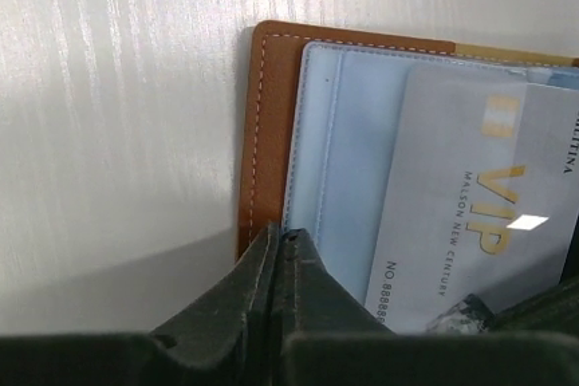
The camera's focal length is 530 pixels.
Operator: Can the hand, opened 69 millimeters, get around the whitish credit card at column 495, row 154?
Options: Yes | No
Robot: Yes
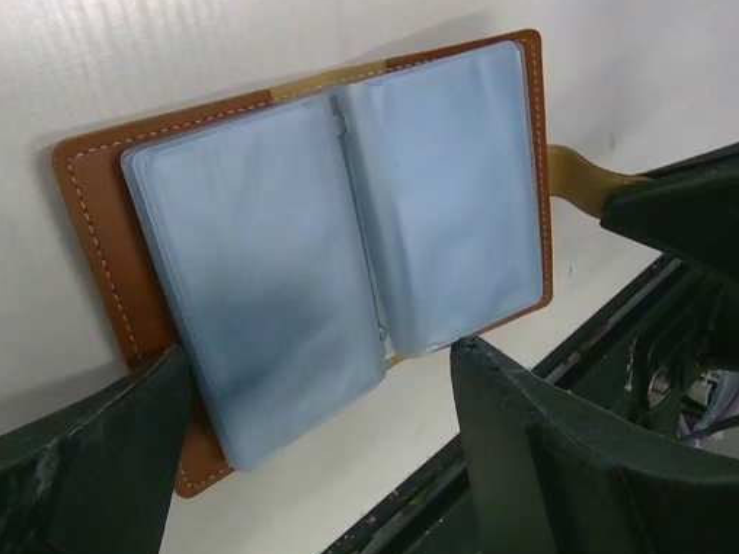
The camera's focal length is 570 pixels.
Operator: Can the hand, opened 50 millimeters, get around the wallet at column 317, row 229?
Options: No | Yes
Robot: No
